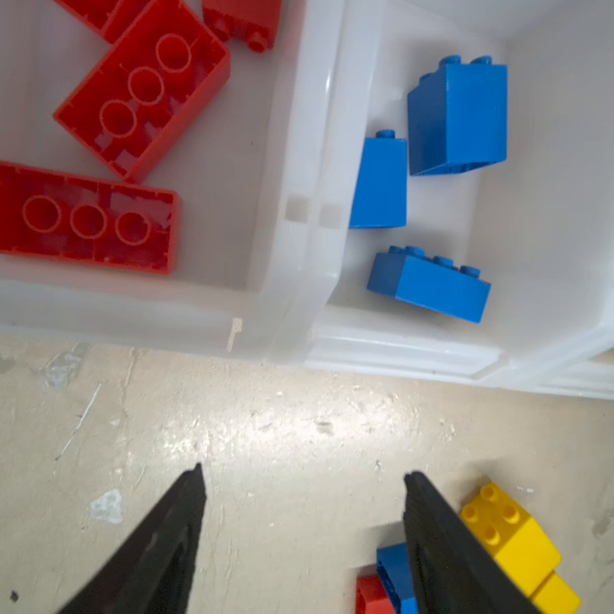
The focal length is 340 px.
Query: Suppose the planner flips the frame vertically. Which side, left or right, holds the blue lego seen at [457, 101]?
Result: Right
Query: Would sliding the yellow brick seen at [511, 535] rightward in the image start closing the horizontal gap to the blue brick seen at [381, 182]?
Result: No
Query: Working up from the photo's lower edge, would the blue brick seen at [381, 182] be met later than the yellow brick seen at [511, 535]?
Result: Yes
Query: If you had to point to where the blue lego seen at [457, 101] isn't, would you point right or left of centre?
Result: Left
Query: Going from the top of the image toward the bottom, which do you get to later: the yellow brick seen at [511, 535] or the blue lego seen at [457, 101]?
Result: The yellow brick
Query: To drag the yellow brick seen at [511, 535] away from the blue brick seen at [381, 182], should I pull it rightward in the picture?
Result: Yes
